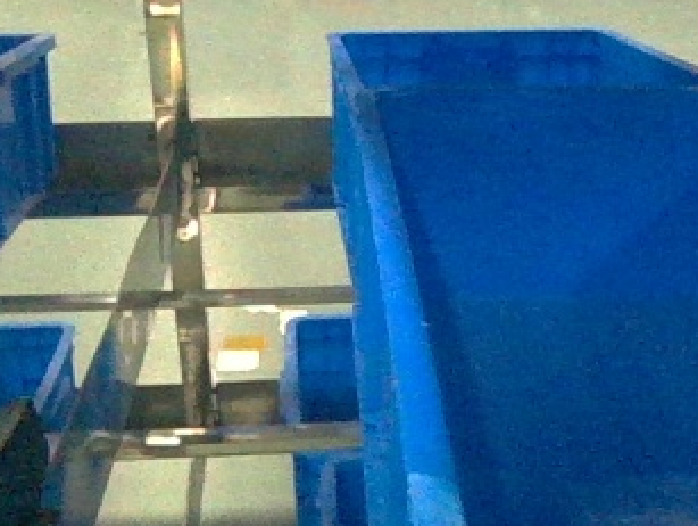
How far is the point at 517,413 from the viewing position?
0.56 metres

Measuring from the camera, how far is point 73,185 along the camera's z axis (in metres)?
1.00

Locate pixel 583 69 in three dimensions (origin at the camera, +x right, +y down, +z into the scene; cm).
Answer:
(25.9, -21.5, 101.3)

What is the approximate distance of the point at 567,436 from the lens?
1.789ft

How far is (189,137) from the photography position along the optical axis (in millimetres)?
1028

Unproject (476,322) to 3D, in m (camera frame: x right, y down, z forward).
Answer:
(0.088, 0.041, 0.648)

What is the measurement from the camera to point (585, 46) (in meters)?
1.00

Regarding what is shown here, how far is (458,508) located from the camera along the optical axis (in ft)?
0.81

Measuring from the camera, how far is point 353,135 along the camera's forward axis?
1.821ft

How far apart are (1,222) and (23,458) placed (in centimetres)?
79.4

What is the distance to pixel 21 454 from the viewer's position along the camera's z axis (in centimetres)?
9.4

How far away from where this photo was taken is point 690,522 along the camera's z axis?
484mm

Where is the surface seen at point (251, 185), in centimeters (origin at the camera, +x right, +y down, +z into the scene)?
(-11.1, -8.9, 104.7)
